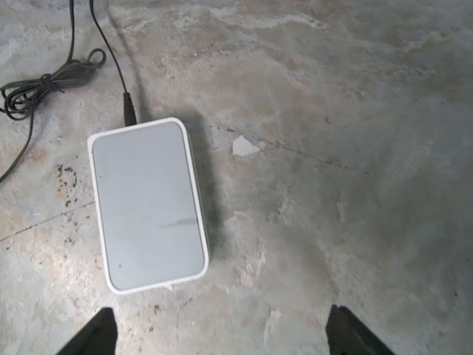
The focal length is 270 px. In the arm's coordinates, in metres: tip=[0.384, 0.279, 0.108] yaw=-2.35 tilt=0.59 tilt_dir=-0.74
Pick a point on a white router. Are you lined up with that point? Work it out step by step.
White router: at (154, 243)
Going straight down, the gripper lands at: (223, 261)
Offset right in the image ≈ -0.046 m
Offset up in the image ≈ 0.015 m
Image right, in the arm's axes = (cos(yaw), sin(yaw)) = (cos(-2.35), sin(-2.35)) = (-0.703, -0.711)
Image up, in the arm's axes = (-sin(yaw), cos(yaw)) = (0.711, -0.703)
Move = offset right × image right + offset up × image up = -0.046 × (-0.703, -0.711) + 0.015 × (0.711, -0.703) = (0.043, 0.022) m
Target = tip + move = (0.384, 0.279) + (0.043, 0.022) = (0.427, 0.301) m
Distance to move = √(0.043² + 0.022²) = 0.048 m
Lined up (within 0.02 m)? 0.048 ≥ 0.02, so no
